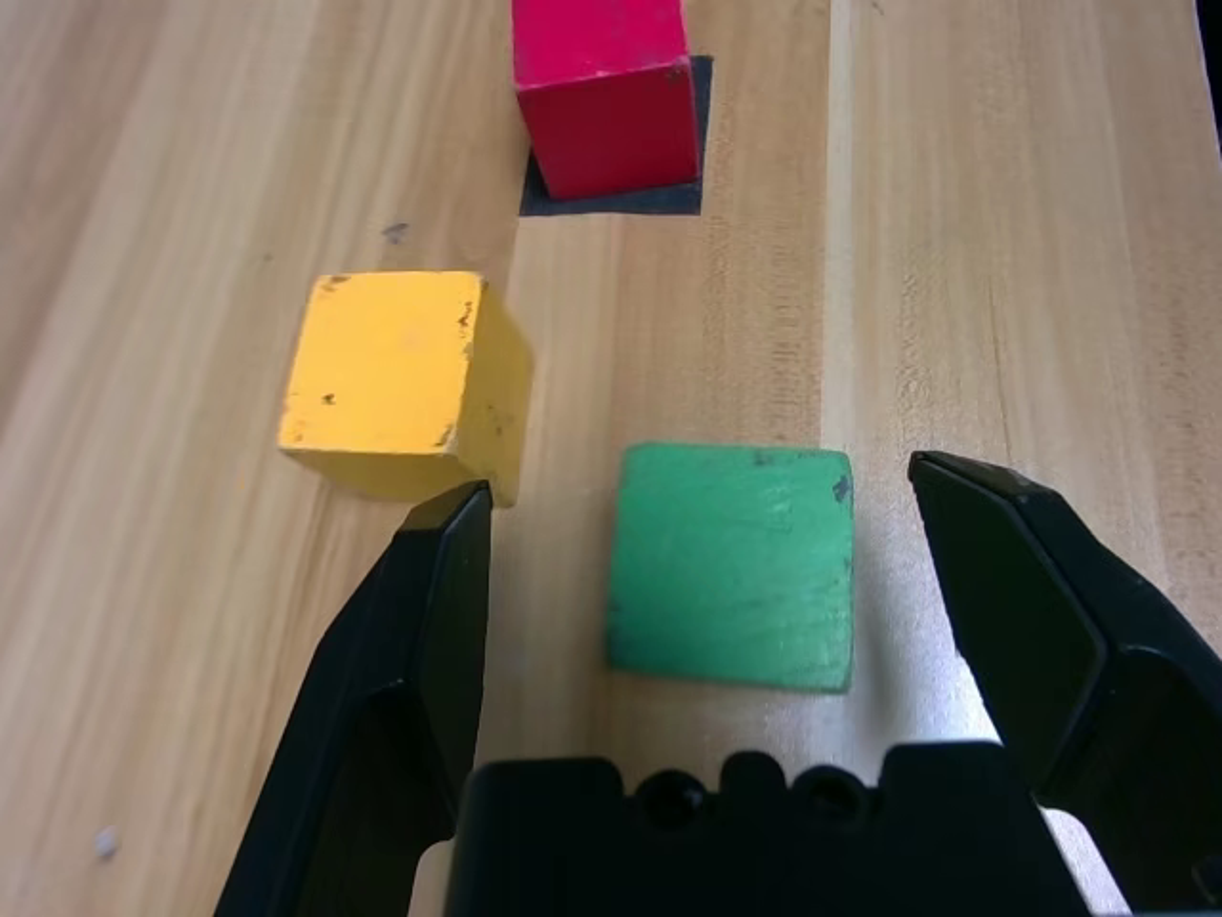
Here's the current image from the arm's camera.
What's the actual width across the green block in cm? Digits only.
4.2
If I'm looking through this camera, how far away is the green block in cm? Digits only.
13.1
